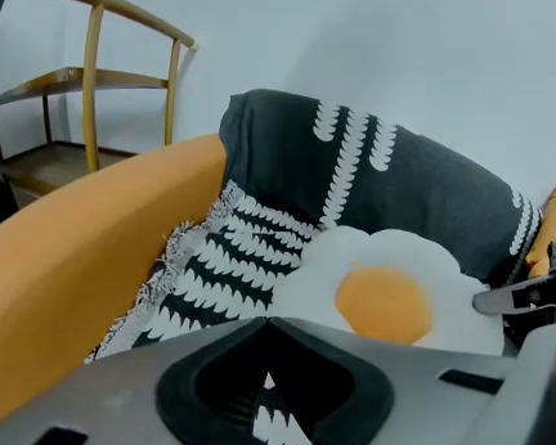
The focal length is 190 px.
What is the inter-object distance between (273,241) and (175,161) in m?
0.229

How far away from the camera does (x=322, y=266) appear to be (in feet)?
0.926

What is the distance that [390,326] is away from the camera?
0.213 meters

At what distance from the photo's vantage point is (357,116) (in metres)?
0.371

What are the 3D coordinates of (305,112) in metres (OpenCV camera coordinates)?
(0.061, -0.230, 0.375)

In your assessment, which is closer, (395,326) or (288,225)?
(395,326)

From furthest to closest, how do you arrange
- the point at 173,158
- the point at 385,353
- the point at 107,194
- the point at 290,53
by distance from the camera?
the point at 290,53, the point at 173,158, the point at 107,194, the point at 385,353

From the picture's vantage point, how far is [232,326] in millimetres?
93

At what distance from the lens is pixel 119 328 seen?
0.171m

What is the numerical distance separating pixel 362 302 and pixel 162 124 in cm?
63.8

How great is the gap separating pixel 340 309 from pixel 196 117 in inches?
21.98

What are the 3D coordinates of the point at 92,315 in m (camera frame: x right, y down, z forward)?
(-0.189, 0.097, 0.136)

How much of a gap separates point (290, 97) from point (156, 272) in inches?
16.58

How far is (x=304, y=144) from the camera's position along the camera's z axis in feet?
1.281

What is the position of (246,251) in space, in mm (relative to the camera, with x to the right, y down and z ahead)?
(-56, 52, 338)

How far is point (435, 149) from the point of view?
1.196 ft

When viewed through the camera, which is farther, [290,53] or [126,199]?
[290,53]

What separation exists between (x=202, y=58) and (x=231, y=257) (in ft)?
1.648

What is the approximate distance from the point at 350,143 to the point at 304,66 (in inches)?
8.23

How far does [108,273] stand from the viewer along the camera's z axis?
156 millimetres

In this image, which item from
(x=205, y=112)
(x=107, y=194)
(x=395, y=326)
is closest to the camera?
(x=107, y=194)

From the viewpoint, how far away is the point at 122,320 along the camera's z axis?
0.593 feet

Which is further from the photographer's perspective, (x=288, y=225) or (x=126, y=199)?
(x=288, y=225)
